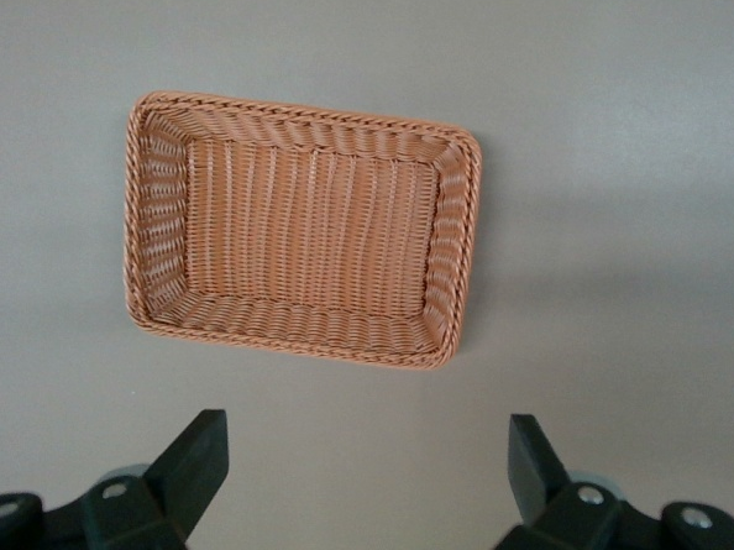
Query: what correction lines the end effector up with the brown basket at pixel column 292, row 228? horizontal and vertical
Result: 10.9 cm left / 6.4 cm up.
Query: If we only count the gripper's forward direction, how far is the brown basket at pixel column 292, row 228 from the fingertips?
Result: Approx. 37.5 cm.
